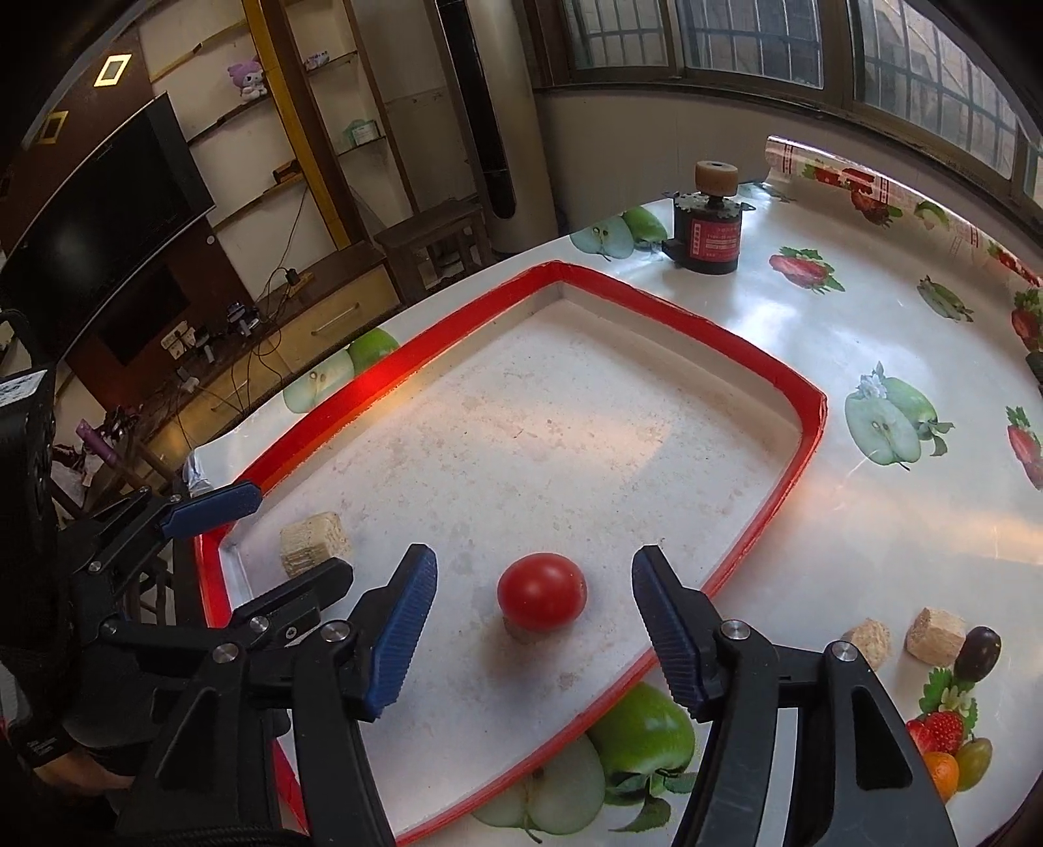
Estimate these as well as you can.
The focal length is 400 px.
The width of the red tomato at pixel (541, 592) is 3 centimeters.
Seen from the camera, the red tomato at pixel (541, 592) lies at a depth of 13 centimeters.
